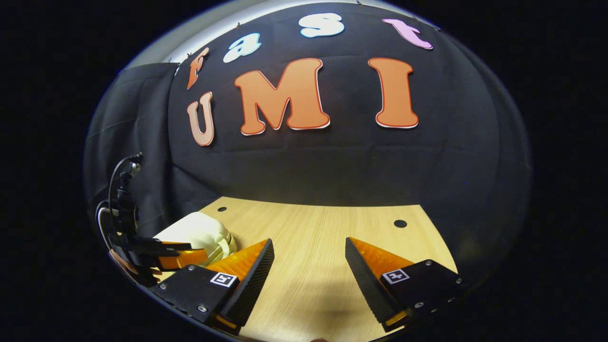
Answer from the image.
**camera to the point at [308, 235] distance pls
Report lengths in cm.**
48.8 cm

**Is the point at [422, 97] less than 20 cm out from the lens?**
no

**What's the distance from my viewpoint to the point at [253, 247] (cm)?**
12.3 cm

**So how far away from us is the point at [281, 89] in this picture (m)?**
0.436 m

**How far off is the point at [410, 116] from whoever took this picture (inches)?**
14.4 in

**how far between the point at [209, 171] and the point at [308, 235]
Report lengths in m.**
0.639 m

